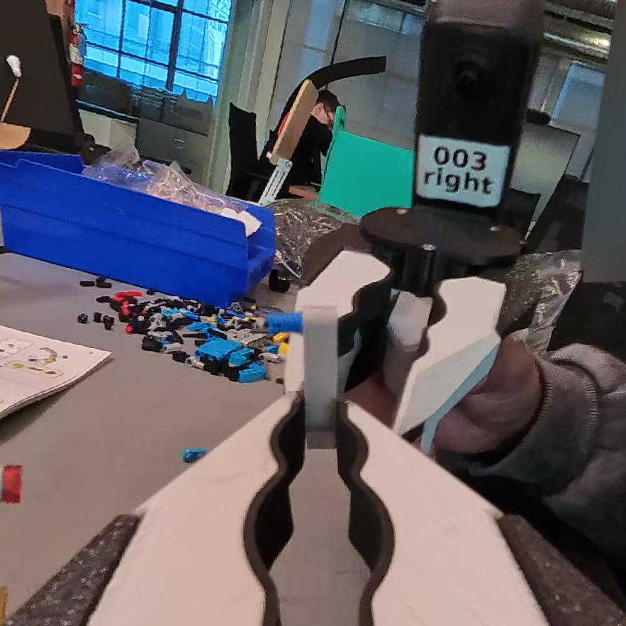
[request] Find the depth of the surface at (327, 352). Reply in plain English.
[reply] I'd say 0.135 meters.
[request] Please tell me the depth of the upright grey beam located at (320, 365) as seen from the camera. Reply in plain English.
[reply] Roughly 0.136 meters from the viewpoint.
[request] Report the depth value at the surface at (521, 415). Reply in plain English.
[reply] Depth: 0.296 meters.
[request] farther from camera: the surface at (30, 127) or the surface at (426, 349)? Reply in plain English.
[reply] It would be the surface at (30, 127).
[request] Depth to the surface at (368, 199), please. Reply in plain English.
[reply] I'd estimate 1.625 meters.
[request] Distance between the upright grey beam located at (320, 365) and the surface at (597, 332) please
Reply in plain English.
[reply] The distance is about 1.794 meters.
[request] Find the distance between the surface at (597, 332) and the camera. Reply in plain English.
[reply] Estimated at 1.716 meters.
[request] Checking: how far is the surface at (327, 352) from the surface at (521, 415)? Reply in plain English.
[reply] Somewhere around 0.198 meters.
